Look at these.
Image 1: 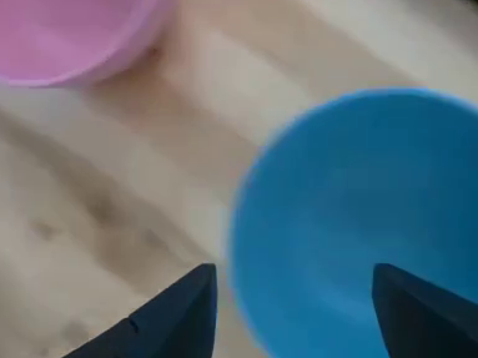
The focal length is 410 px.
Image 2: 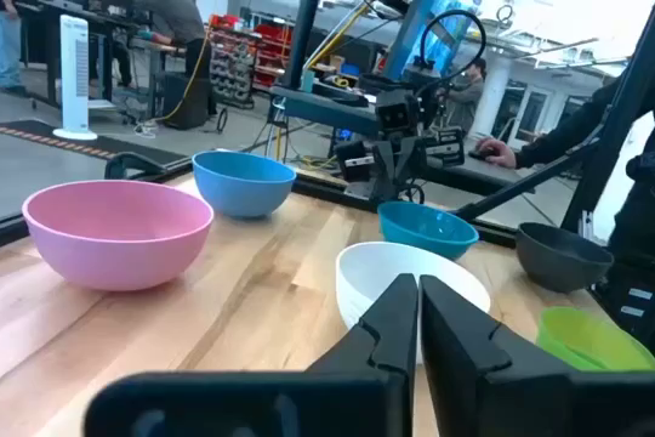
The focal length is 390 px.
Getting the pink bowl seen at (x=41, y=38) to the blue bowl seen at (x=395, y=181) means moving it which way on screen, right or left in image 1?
right

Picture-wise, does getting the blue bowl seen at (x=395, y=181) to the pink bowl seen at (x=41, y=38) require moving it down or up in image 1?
up

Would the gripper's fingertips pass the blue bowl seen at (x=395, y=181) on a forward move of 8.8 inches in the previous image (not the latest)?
yes

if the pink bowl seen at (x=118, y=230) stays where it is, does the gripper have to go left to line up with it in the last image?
yes

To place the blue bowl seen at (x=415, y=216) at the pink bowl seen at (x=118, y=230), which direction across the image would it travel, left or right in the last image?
left

